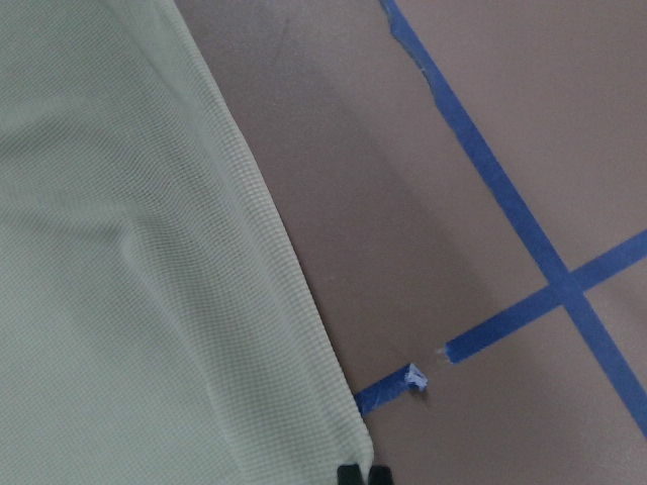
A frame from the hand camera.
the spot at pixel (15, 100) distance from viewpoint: 9.5 in
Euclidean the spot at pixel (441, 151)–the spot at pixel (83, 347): 7.6 in
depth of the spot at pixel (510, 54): 8.4 in
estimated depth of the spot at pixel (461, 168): 8.4 in
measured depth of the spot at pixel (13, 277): 9.2 in
